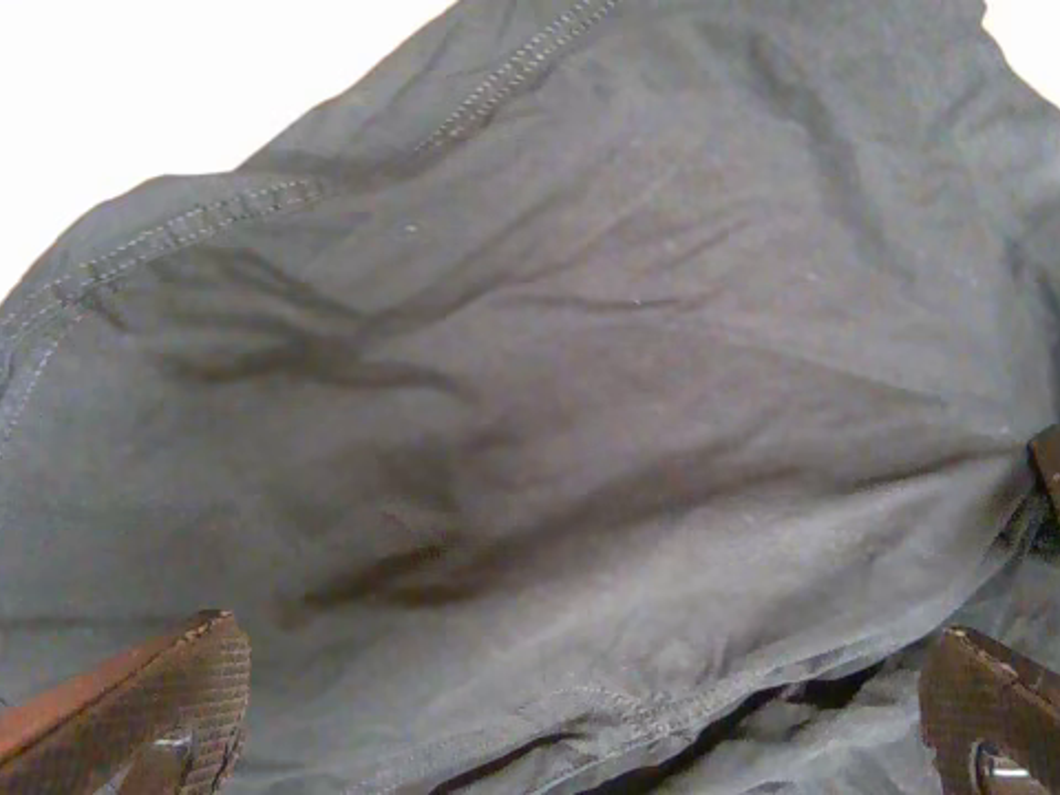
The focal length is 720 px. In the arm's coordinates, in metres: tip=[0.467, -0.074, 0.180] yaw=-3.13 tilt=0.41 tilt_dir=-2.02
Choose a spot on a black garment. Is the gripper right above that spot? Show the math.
Black garment: at (539, 389)
Spot straight below the gripper: (496, 445)
Gap right in the image ≈ 0.016 m
Gap up in the image ≈ 0.021 m
Image right, in the arm's axes = (cos(yaw), sin(yaw)) = (cos(-3.13), sin(-3.13)) = (-1.000, -0.012)
Image up, in the arm's axes = (-sin(yaw), cos(yaw)) = (0.012, -1.000)
Move = gap right × image right + gap up × image up = 0.016 × (-1.000, -0.012) + 0.021 × (0.012, -1.000) = (-0.016, -0.021) m
Target = tip + move = (0.467, -0.074) + (-0.016, -0.021) = (0.451, -0.095) m
Length of the move = √((-0.016)² + (-0.021)²) = 0.026 m
Lined up (within 0.02 m)? 0.026 ≥ 0.02, so no
